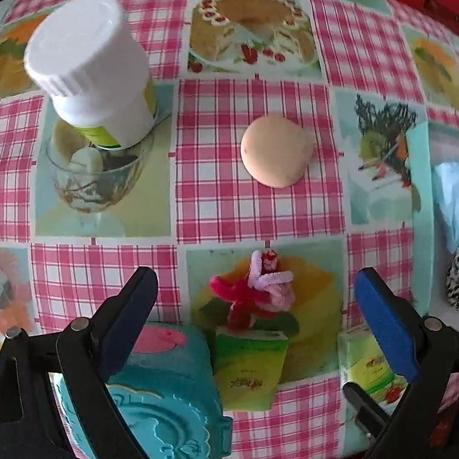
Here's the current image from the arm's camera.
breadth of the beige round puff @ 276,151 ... 0.050 m.
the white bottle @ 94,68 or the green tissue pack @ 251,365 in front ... The white bottle.
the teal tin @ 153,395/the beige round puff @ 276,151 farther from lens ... The beige round puff.
